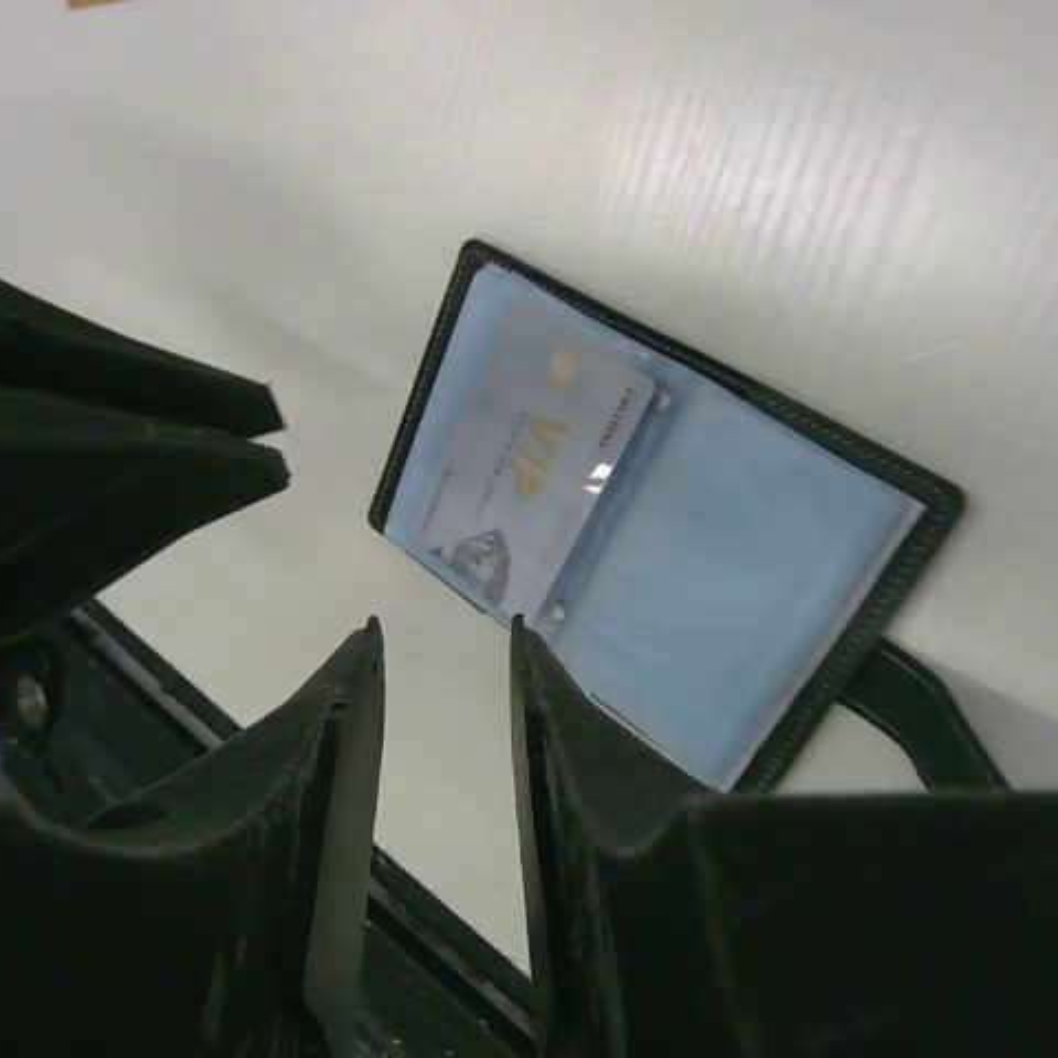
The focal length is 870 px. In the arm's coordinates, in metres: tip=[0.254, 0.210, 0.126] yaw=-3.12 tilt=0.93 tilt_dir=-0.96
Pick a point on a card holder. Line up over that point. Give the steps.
Card holder: pixel (708, 545)
Going straight down, the gripper lands at: (690, 561)
Offset right in the picture ≈ 0.005 m
Offset up in the picture ≈ 0.005 m
Picture right, in the arm's axes = (cos(yaw), sin(yaw)) = (cos(-3.12), sin(-3.12)) = (-1.000, -0.022)
Picture up, in the arm's axes = (-sin(yaw), cos(yaw)) = (0.022, -1.000)
Move = offset right * picture right + offset up * picture up = 0.005 * (-1.000, -0.022) + 0.005 * (0.022, -1.000) = (-0.005, -0.005) m
New position = tip + move = (0.254, 0.210) + (-0.005, -0.005) = (0.249, 0.205) m
Distance to move = sqrt((-0.005)^2 + (-0.005)^2) = 0.007 m
Lined up before the move (within 0.02 m)? 0.007 < 0.02, so yes
